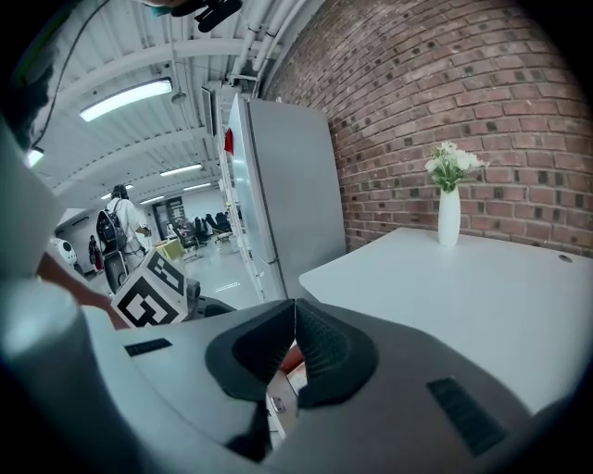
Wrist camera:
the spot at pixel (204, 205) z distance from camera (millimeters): 4382
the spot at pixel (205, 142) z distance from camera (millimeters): 2943
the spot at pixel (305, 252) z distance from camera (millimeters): 786
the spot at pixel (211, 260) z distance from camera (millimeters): 3224
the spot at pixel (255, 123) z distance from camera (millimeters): 552
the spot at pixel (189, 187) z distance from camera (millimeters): 4006
